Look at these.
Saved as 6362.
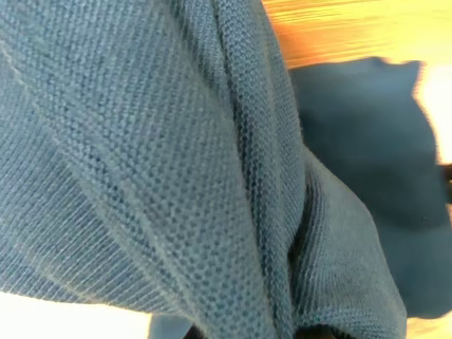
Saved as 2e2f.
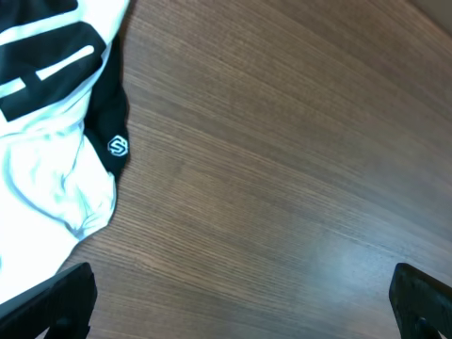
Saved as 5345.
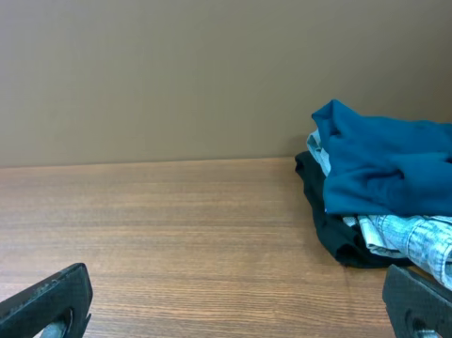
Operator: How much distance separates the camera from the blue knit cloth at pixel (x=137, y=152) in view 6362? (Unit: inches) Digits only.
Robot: 2.6
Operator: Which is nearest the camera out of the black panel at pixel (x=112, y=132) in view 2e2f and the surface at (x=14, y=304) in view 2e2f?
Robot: surface at (x=14, y=304) in view 2e2f
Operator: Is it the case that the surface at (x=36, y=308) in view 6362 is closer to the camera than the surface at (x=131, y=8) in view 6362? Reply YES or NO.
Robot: NO
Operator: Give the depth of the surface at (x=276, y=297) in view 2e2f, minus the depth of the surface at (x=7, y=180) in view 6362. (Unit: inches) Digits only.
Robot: 8.5
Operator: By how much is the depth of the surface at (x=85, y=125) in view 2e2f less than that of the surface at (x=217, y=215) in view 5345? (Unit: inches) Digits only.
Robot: 8.5
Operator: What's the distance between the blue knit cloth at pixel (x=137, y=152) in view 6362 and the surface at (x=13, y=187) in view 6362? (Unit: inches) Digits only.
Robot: 1.6
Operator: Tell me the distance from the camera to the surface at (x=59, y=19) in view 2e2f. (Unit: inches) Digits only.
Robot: 8.9
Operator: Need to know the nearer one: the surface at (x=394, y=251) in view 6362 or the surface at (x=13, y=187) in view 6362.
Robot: surface at (x=13, y=187) in view 6362
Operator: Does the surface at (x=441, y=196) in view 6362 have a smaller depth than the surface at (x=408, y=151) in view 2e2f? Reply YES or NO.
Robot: YES
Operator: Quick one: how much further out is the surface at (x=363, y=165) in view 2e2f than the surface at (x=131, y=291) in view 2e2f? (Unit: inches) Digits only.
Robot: 2.3
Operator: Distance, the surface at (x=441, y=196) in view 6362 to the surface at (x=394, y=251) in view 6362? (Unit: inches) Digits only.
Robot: 2.6
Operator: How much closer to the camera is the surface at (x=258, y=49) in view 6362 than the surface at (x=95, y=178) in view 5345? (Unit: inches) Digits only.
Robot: 21.1
